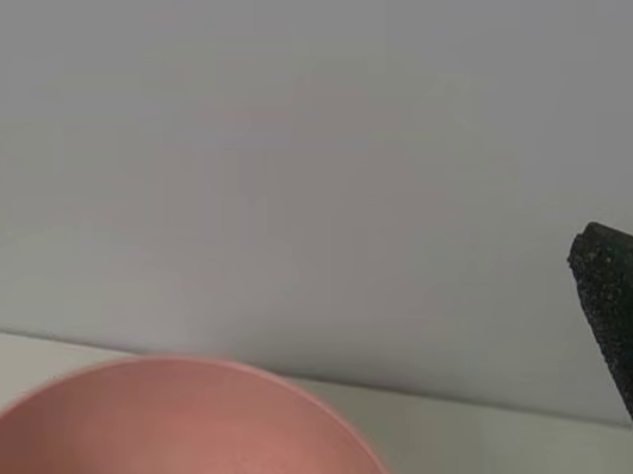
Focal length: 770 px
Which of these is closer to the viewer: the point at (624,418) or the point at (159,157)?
the point at (159,157)
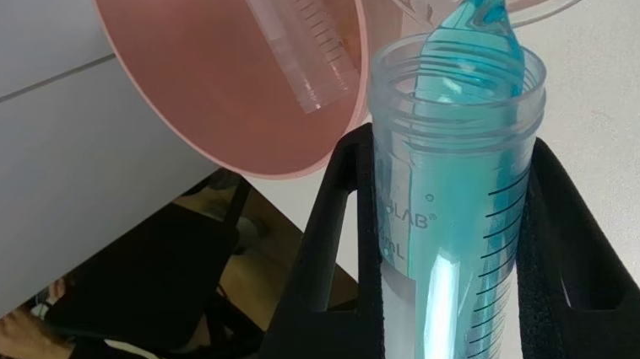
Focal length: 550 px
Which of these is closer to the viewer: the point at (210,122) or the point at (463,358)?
the point at (463,358)
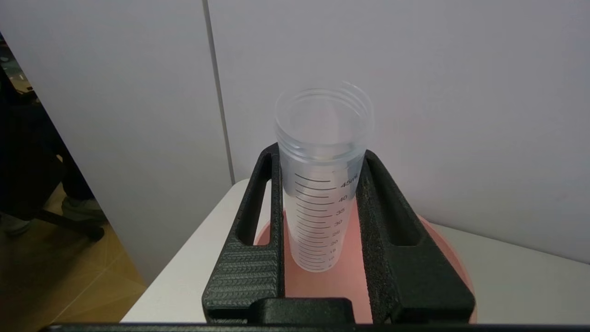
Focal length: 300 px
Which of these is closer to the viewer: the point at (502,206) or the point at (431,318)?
the point at (431,318)
